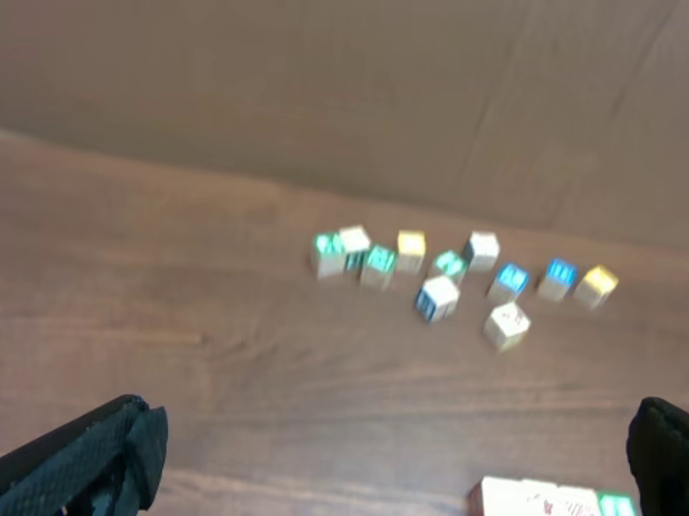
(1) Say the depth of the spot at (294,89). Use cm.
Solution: 55.8 centimetres
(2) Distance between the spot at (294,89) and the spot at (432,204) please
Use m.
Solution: 0.234 metres
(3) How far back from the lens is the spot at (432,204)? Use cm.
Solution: 63.9 centimetres
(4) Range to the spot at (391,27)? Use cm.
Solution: 49.2 centimetres
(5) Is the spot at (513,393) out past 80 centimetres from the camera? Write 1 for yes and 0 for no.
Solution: 0
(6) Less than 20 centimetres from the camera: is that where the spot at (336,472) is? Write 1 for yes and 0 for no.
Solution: 0
